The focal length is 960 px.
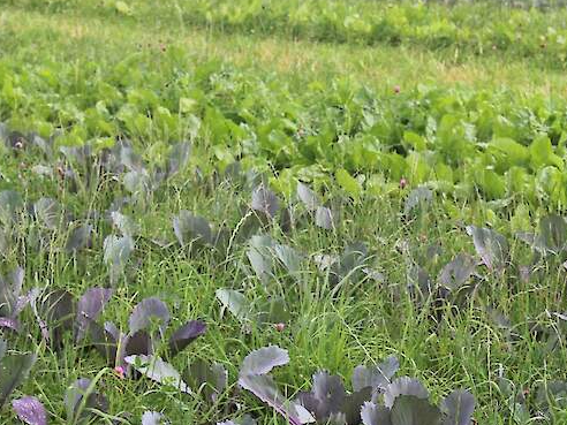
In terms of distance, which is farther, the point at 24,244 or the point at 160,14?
the point at 160,14

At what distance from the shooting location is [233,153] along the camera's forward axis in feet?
17.7

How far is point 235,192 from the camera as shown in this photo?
4381mm

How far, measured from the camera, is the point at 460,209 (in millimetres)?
4392

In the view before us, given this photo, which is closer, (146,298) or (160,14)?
(146,298)

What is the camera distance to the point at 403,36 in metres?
10.5

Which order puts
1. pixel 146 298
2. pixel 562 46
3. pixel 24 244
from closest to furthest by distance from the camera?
pixel 146 298 → pixel 24 244 → pixel 562 46

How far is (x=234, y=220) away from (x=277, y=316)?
3.62 ft

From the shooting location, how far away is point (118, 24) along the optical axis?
11.6 metres

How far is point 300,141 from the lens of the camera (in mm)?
5653

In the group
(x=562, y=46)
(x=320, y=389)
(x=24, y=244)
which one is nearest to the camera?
(x=320, y=389)

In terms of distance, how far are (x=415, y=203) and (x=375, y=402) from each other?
5.91 ft

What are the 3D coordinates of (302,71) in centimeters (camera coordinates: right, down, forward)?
(17, -123, 846)

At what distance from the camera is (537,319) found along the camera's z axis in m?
2.94

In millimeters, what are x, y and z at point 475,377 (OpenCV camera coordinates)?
(556, 477, 2746)

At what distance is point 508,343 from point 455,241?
95 centimetres

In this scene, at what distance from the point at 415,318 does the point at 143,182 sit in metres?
1.64

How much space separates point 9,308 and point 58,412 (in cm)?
49

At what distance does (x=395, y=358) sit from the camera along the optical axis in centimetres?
254

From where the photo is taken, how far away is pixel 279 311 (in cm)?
295

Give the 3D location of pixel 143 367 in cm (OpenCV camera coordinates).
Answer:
(-39, 43, 269)

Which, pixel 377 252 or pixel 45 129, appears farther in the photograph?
pixel 45 129

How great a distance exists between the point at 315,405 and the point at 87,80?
5.28 metres
